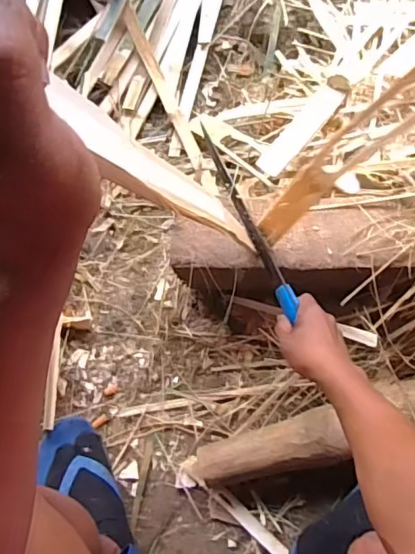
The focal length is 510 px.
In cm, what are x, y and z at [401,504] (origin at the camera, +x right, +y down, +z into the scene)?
(15.1, 17.7, 39.6)

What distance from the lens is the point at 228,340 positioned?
31.95 inches

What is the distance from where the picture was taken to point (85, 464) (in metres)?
0.728

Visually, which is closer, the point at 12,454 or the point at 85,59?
the point at 12,454

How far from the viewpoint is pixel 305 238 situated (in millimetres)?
696

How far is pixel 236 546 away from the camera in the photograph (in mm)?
732

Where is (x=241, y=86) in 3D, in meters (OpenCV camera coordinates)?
(0.065, -0.358, 0.971)

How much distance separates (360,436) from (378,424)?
25mm

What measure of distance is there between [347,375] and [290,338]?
0.096 metres

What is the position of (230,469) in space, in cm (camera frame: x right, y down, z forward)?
(3.2, 26.4, 70.2)

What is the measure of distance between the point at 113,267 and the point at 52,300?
64.7 centimetres

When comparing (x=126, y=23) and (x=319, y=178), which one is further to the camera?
(x=126, y=23)

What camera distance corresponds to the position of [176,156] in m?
0.904

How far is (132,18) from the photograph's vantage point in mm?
976

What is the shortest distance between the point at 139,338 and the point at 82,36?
57.7 cm

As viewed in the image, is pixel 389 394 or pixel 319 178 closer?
pixel 319 178

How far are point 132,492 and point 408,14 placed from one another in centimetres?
82.6

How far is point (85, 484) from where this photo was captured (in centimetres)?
71.4

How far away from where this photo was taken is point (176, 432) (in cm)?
77.9

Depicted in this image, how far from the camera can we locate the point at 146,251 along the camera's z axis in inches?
34.47

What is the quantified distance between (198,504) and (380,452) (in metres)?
0.394

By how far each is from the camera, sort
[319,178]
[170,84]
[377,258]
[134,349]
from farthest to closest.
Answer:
[170,84] > [134,349] > [377,258] > [319,178]

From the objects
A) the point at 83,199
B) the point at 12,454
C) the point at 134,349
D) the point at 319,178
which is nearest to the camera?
the point at 83,199
